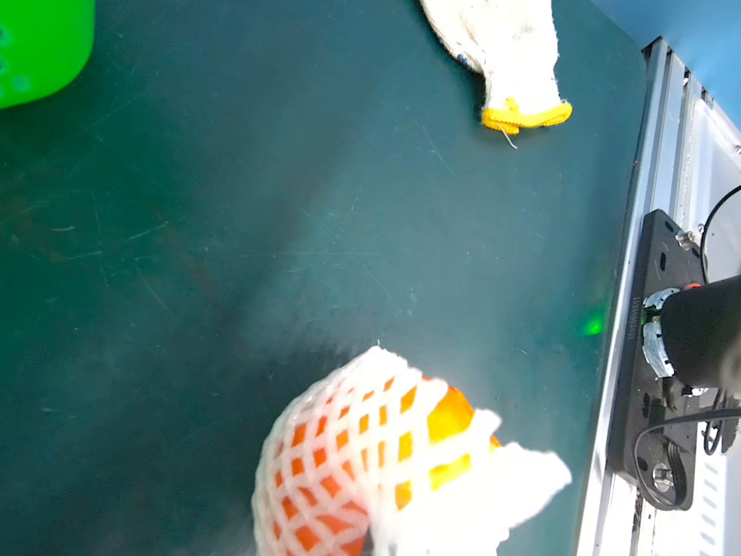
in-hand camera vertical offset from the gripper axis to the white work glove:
Up: 13 centimetres.
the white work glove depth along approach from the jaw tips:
23 centimetres.
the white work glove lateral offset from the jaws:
Right: 6 centimetres.
